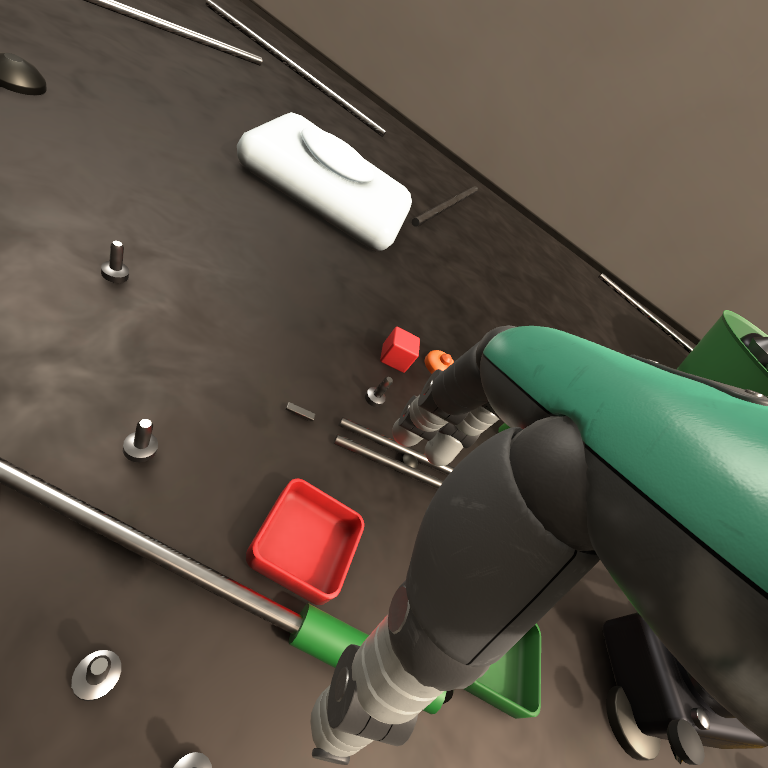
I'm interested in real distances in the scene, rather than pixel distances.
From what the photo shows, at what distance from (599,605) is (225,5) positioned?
142.8 centimetres

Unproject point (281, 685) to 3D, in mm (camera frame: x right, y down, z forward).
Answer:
(-65, 191, 267)

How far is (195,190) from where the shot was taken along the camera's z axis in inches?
20.79

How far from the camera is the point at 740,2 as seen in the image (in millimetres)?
894

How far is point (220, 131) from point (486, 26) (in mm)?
802

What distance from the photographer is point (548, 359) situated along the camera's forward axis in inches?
4.46

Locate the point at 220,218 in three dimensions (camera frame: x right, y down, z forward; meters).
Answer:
(-0.201, -0.204, 0.519)

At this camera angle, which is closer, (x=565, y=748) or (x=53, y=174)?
(x=565, y=748)

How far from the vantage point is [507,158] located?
3.904 ft

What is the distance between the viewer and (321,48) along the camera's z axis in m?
1.160

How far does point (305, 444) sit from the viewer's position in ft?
1.258

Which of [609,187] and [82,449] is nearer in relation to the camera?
[82,449]

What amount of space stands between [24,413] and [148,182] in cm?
33.0

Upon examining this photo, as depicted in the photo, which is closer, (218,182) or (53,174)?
(53,174)

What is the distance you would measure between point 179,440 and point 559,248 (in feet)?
3.830

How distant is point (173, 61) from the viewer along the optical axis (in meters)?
0.710

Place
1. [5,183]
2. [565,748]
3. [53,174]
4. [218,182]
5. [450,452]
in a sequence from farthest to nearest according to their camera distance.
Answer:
[218,182], [53,174], [5,183], [565,748], [450,452]

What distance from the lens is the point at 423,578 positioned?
107 millimetres

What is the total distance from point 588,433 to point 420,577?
55 millimetres

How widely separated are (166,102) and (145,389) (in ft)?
1.704

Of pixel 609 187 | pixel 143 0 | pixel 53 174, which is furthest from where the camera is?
pixel 609 187

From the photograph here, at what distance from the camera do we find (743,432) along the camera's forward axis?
68 millimetres

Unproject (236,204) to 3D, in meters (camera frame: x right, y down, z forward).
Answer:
(-0.194, -0.236, 0.553)
